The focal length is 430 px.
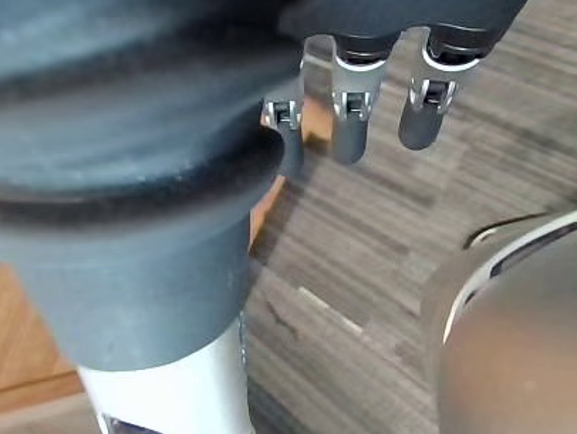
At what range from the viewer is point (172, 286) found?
0.06 m

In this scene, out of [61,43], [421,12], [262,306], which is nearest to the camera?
[61,43]

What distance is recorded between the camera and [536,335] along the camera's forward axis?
8.7cm

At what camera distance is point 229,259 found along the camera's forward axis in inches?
2.66

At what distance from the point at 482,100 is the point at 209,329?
575mm

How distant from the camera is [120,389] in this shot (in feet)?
0.22

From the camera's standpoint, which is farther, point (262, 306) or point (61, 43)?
point (262, 306)

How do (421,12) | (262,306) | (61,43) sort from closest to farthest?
(61,43)
(421,12)
(262,306)

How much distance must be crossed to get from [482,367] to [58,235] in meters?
0.09

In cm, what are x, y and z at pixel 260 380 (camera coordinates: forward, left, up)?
(73.0, 4.5, -27.0)

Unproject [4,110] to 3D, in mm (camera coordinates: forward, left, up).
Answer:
(47, 31, 12)

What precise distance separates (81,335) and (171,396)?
1.7cm

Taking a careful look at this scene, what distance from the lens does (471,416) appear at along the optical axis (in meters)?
0.10

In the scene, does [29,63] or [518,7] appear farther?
[518,7]

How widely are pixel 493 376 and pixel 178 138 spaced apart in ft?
0.27

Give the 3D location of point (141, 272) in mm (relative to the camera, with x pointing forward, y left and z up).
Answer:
(59, 20, -7)

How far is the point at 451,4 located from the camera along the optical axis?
7.7cm

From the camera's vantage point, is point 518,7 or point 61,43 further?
point 518,7

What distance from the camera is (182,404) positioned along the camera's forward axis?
71 mm

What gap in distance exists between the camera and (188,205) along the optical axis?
0.186 feet

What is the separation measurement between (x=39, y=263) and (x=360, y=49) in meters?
0.11

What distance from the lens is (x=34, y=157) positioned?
0.05 meters

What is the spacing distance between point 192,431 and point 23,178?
0.158 ft
